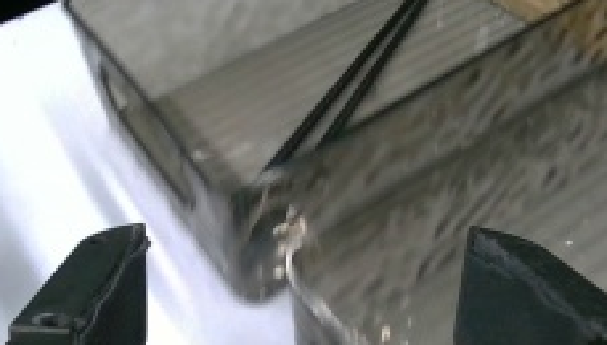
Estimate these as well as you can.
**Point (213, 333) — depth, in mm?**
Roughly 235mm

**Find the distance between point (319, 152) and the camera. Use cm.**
Roughly 20cm

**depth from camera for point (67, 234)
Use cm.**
Roughly 27cm

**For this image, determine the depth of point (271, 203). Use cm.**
Roughly 20cm

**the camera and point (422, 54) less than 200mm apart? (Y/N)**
N

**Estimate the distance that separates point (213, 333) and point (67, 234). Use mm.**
Roughly 95mm

